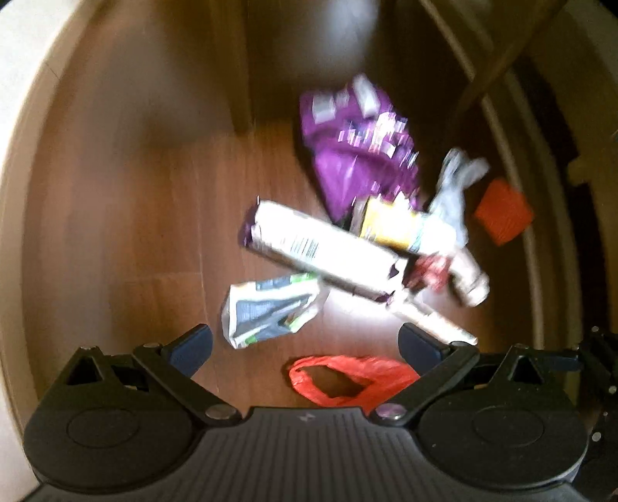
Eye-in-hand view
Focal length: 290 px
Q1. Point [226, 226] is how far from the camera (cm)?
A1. 32.4 centimetres

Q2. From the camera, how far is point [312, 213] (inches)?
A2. 13.3 inches

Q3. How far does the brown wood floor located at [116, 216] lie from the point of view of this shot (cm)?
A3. 31.1 centimetres

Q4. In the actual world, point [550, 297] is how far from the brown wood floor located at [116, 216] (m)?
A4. 0.677 metres

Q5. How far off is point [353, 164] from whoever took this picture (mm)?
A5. 324 millimetres

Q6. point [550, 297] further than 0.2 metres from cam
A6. yep

